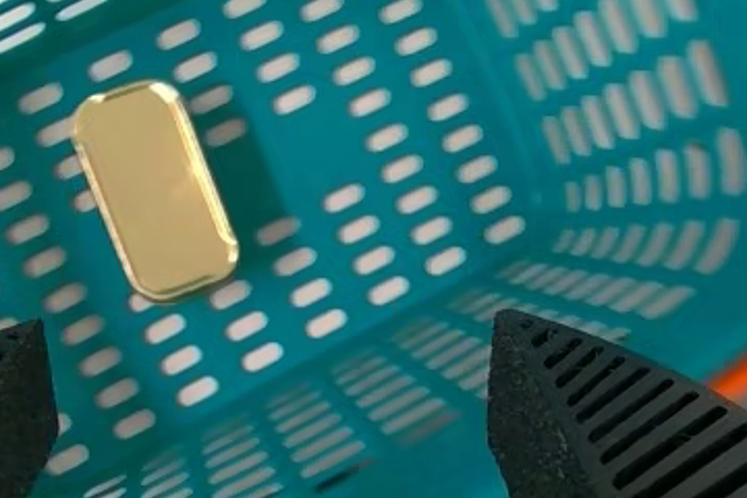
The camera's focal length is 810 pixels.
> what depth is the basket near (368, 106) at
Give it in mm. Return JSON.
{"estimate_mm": 420}
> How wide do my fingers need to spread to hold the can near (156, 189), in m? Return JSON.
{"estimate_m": 0.051}
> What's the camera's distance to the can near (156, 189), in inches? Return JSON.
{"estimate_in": 14.1}
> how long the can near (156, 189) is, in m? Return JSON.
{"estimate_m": 0.095}
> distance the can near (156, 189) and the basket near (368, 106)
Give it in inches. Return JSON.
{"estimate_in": 5.0}
